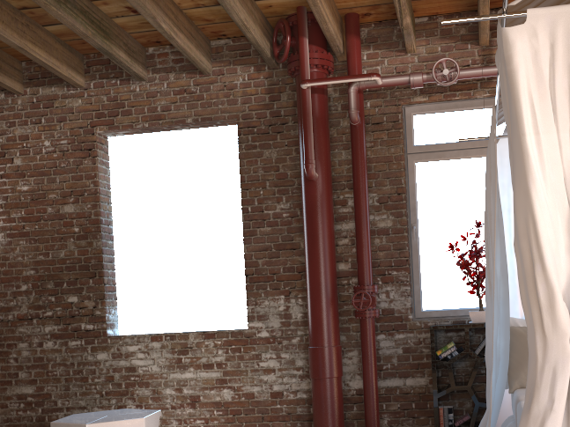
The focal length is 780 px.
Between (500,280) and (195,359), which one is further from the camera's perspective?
(195,359)

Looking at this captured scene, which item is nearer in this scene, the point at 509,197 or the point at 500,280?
the point at 500,280

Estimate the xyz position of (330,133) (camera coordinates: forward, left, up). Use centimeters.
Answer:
(665, -39, 66)

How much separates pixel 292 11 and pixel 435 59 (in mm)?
1215

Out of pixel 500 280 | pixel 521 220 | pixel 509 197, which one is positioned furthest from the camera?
pixel 509 197

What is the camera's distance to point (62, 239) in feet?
23.5

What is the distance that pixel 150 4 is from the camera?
5778mm

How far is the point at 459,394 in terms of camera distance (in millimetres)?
6158

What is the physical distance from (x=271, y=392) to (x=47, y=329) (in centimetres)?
214

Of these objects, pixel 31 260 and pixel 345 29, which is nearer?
pixel 345 29

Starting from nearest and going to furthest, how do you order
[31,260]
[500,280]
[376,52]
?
[500,280], [376,52], [31,260]

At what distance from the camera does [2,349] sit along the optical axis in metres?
7.21

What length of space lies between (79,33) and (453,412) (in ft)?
13.2

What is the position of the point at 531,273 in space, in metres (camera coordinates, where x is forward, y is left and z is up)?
(2.82, -0.91, -0.22)

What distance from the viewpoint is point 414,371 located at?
6269 millimetres

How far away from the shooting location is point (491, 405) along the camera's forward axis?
13.7 ft

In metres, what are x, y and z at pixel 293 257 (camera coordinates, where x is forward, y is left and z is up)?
(6.63, -0.08, -0.37)

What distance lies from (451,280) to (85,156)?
3401mm

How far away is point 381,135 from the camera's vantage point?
655cm

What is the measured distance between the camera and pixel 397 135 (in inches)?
256

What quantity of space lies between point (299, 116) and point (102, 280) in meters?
2.28

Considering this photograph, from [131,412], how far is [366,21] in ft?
12.4

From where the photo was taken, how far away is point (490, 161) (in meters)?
4.61
